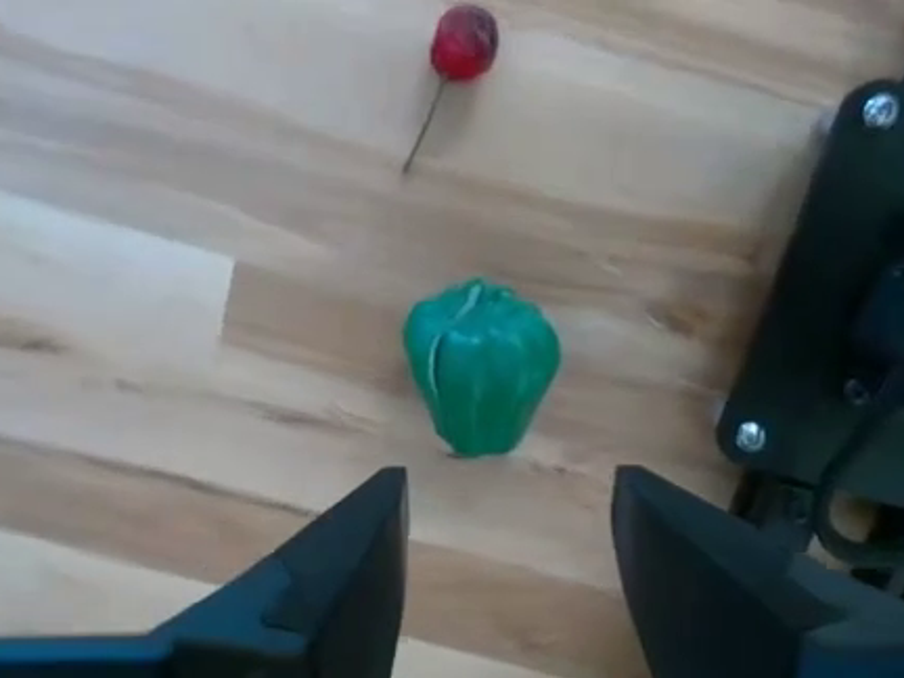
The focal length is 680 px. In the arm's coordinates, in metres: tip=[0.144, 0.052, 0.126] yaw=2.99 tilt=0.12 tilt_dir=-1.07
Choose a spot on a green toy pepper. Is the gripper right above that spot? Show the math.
Green toy pepper: at (480, 337)
Where the gripper would land: (511, 357)
Gap right in the picture ≈ -0.010 m
Gap up in the picture ≈ 0.006 m
Picture right, in the arm's axes = (cos(yaw), sin(yaw)) = (cos(2.99), sin(2.99)) = (-0.989, 0.151)
Picture up, in the arm's axes = (-sin(yaw), cos(yaw)) = (-0.151, -0.989)
Move = gap right · picture right + gap up · picture up = -0.010 · (-0.989, 0.151) + 0.006 · (-0.151, -0.989) = (0.009, -0.007) m
Goal = tip + move = (0.144, 0.052) + (0.009, -0.007) = (0.153, 0.045) m
Length of the move = √(0.009² + (-0.007)²) = 0.011 m
Lined up (within 0.02 m)? 0.011 < 0.02, so yes
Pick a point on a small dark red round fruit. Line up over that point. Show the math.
Small dark red round fruit: at (457, 55)
Where the gripper would land: (511, 357)
Gap right in the picture ≈ -0.020 m
Gap up in the picture ≈ 0.089 m
Picture right, in the arm's axes = (cos(yaw), sin(yaw)) = (cos(2.99), sin(2.99)) = (-0.989, 0.151)
Picture up, in the arm's axes = (-sin(yaw), cos(yaw)) = (-0.151, -0.989)
Move = gap right · picture right + gap up · picture up = -0.020 · (-0.989, 0.151) + 0.089 · (-0.151, -0.989) = (0.006, -0.091) m
Goal = tip + move = (0.144, 0.052) + (0.006, -0.091) = (0.150, -0.039) m
Length of the move = √(0.006² + (-0.091)²) = 0.091 m
Lined up to begin with (within 0.02 m)? 0.091 ≥ 0.02, so no
